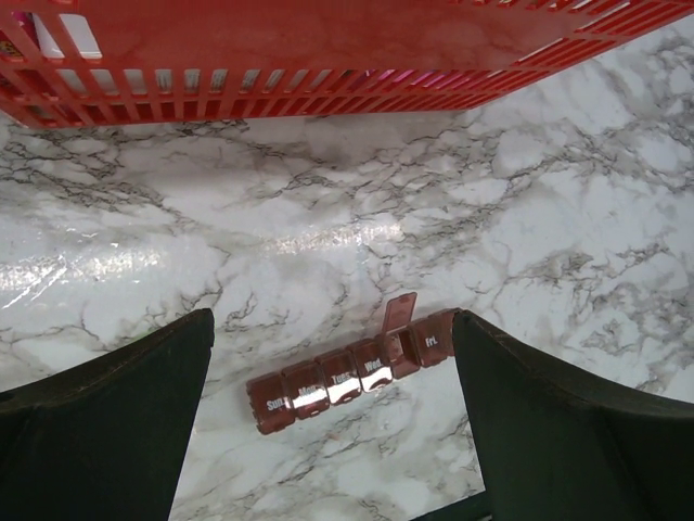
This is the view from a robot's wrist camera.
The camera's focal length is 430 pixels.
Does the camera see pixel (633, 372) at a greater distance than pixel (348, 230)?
yes
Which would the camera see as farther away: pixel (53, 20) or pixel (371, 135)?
pixel (371, 135)
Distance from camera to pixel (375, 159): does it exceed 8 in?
yes
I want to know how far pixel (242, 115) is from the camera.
about 12.4 in
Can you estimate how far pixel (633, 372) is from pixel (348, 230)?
about 15.6 in
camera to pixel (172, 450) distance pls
about 4.6 in
